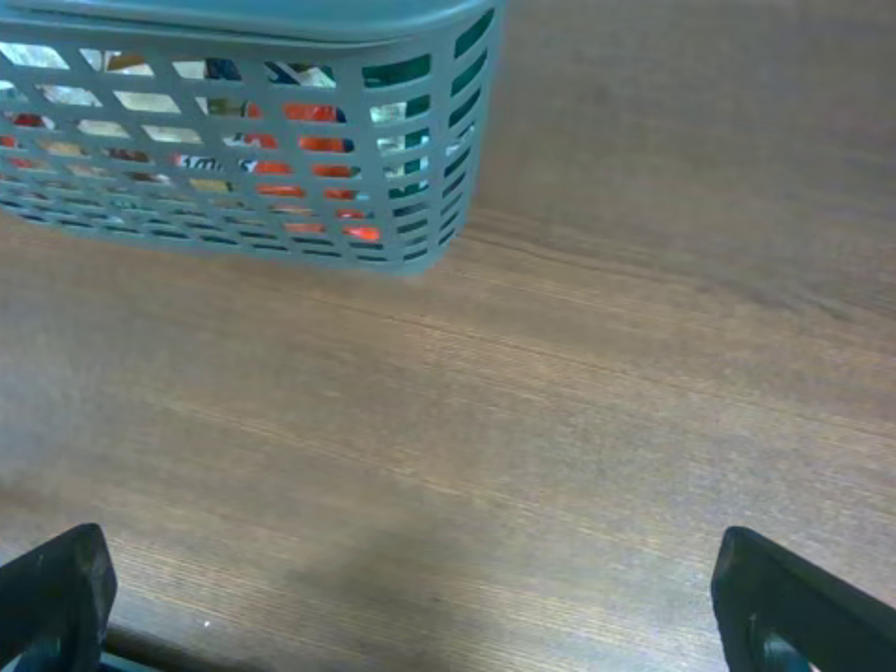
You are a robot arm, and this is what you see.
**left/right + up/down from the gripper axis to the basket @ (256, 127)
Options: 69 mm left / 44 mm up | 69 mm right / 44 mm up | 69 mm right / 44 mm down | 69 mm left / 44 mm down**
69 mm left / 44 mm up

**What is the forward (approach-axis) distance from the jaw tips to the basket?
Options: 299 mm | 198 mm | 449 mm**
198 mm

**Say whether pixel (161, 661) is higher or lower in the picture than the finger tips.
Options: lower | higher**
lower

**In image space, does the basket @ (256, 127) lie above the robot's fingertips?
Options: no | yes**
yes

